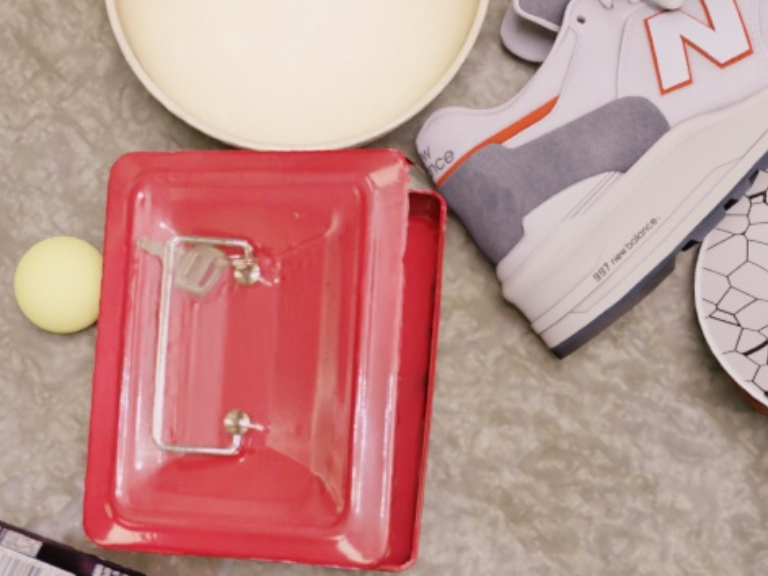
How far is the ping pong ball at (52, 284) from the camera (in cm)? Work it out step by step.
Edge pixels: (58, 235), (58, 334)
True size ≈ 4.1 cm
Size in pixels = 334 - 235 = 99 px
Focal length ≈ 1500 px
Distance from the camera = focal length * true size / size in pixels = 1500 * 4.1 / 99 = 62.1 cm
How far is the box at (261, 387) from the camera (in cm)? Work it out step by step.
Edge pixels: (261, 153), (261, 560)
True size ≈ 16.1 cm
Size in pixels = 560 - 153 = 407 px
Distance from the camera = focal length * true size / size in pixels = 1500 * 16.1 / 407 = 59.3 cm
